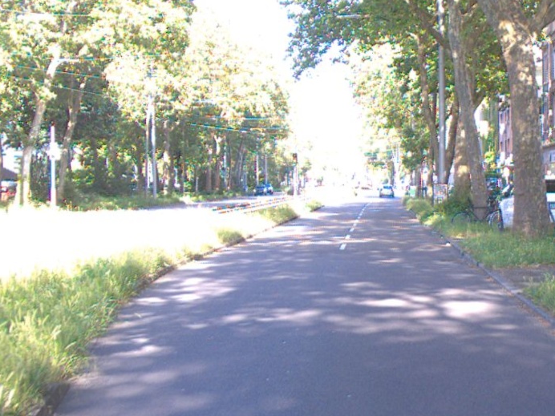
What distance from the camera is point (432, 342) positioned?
12374 mm

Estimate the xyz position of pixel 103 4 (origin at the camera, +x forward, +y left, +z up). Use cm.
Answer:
(7033, 924, 1039)

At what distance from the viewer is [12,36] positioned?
64.4 m

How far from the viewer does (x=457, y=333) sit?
13.1m

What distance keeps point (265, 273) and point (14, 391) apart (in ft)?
47.2

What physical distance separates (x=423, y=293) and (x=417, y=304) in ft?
5.08

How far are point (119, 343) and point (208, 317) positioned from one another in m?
2.52

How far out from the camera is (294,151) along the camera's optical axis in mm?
70241

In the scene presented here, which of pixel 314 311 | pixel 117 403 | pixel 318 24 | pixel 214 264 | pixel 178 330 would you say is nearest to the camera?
pixel 117 403

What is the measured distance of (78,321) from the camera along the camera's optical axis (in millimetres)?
11895

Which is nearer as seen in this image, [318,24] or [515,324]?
[515,324]

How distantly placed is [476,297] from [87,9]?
59040mm

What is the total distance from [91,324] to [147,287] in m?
7.02

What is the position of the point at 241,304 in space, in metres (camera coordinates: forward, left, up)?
(16.73, 0.46, -1.17)

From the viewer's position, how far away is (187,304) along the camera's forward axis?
16617 millimetres

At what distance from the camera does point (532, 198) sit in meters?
27.5

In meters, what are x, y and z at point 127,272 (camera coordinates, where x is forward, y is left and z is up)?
(18.52, 2.08, -0.85)

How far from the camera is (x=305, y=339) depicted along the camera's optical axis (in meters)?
12.6

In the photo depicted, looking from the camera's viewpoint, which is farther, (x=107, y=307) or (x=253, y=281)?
(x=253, y=281)

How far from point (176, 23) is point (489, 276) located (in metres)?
50.2

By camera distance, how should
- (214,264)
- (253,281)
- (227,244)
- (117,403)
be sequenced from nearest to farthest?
(117,403), (253,281), (214,264), (227,244)

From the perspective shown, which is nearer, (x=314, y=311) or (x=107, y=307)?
(x=107, y=307)

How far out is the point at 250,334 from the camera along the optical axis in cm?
1309
